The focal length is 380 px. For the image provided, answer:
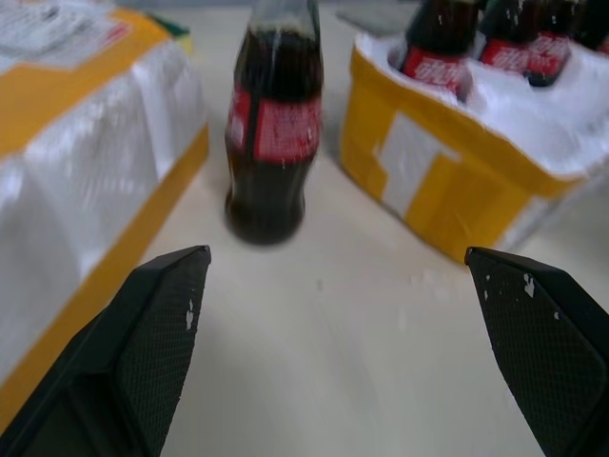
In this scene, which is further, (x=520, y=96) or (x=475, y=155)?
(x=520, y=96)

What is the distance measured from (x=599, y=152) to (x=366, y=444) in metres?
0.216

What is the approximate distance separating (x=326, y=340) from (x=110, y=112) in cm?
17.0

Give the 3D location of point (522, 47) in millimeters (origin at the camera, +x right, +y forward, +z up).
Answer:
(171, 291, 143)

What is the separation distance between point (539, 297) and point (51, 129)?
0.193 m

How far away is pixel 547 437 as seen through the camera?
2.73 inches

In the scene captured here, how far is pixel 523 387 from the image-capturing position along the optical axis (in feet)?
0.254

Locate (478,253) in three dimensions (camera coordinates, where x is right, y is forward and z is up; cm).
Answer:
(4.5, 9.7, -0.6)

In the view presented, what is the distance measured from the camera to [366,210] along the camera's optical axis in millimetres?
305

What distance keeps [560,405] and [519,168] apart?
176mm

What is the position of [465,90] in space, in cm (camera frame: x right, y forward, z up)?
(12.0, 27.7, 10.4)

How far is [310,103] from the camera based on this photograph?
0.672 ft

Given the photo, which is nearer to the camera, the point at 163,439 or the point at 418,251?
the point at 163,439

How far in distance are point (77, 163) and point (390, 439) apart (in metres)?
0.201

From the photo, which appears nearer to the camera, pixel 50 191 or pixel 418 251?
pixel 50 191

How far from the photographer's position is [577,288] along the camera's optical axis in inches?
2.77

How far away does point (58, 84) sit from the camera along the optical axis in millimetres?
192

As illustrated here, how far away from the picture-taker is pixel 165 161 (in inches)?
9.80

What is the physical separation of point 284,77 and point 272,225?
0.100 metres

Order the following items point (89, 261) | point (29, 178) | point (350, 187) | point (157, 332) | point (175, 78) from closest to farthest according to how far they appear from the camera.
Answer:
point (157, 332)
point (29, 178)
point (89, 261)
point (175, 78)
point (350, 187)

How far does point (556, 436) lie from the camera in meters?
0.067

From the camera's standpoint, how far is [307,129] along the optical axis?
0.214m

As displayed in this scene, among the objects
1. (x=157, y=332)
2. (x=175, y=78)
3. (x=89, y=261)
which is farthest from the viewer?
(x=175, y=78)
